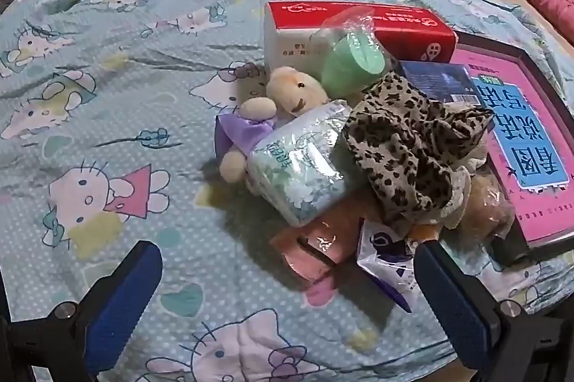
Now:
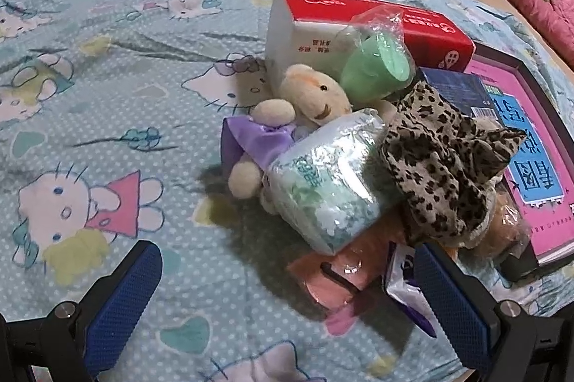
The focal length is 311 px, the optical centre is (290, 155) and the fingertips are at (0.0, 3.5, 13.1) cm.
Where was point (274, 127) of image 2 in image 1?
[258, 121]
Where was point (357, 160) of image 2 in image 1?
[325, 144]
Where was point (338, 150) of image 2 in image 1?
[308, 136]
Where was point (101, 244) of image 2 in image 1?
[116, 224]
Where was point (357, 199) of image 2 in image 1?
[322, 177]
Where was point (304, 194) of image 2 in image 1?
[276, 174]
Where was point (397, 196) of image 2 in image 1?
[360, 174]
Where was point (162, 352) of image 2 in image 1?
[162, 314]
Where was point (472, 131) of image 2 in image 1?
[442, 114]
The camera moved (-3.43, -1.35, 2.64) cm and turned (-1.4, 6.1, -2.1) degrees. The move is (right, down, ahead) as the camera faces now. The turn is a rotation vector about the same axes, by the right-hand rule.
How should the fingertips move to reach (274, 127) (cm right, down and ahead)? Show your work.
In image 1: (258, 121)
Lens distortion: small
Without the rotation = (258, 121) rotated by (1.4, -6.1, 2.1) degrees = (225, 111)
Shift in x = 225 - 274 = -49 px
Pixels from centre = 225 - 290 = -65 px
Depth = (focal length * move right - pixels from centre * move ahead) / shift = (311 * (-3.43) - (-65) * 2.64) / (-49) = (-1066.73 - (-171.6)) / (-49) = -895.13 / (-49) = 18.3 cm
Right of the camera = (x - centre x) * depth / focal length = (274 - 290) * 18.3 / 311 = -0.9 cm
Down from the camera = (y - centre y) * depth / focal length = (127 - 155) * 18.3 / 311 = -1.6 cm
From the fingertips = (right, down, depth) - fingertips = (-0.9, -1.6, 18.3) - (0.0, 3.5, 13.1) = (-0.9, -5.1, 5.2) cm
Between the fingers? no
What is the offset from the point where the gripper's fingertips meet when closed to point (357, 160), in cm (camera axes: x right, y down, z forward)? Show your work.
In image 1: (325, 144)
Lens distortion: small
Without the rotation = (325, 144) rotated by (1.4, -6.1, 2.1) degrees = (292, 137)
Shift in x = 292 - 357 = -65 px
Pixels from centre = 292 - 290 = 2 px
Depth = (focal length * move right - pixels from centre * move ahead) / shift = (311 * (-3.43) - 2 * 2.64) / (-65) = (-1066.73 - 5.28) / (-65) = -1072.01 / (-65) = 16.5 cm
Right of the camera = (x - centre x) * depth / focal length = (357 - 290) * 16.5 / 311 = 3.6 cm
Down from the camera = (y - centre y) * depth / focal length = (160 - 155) * 16.5 / 311 = 0.3 cm
From the fingertips = (right, down, depth) - fingertips = (3.6, 0.3, 16.5) - (0.0, 3.5, 13.1) = (3.6, -3.2, 3.4) cm
Between the fingers? no
